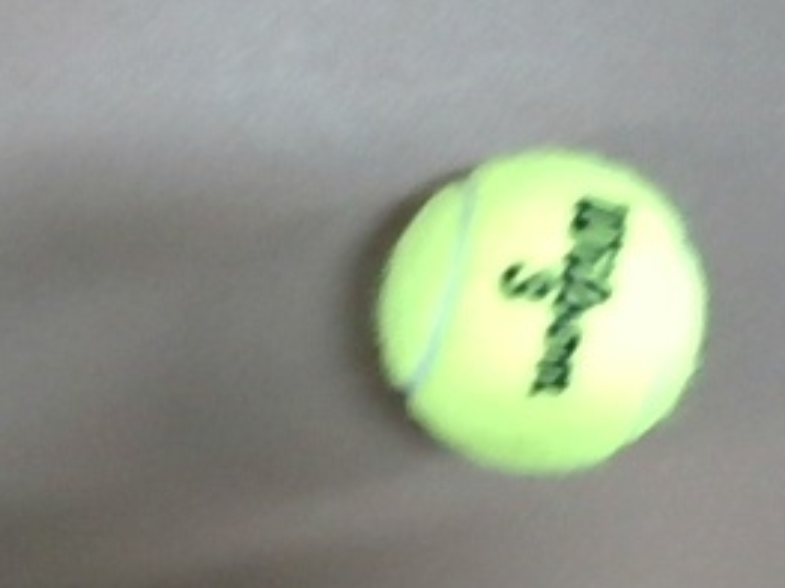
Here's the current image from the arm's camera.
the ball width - 3 in
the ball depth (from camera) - 9 in
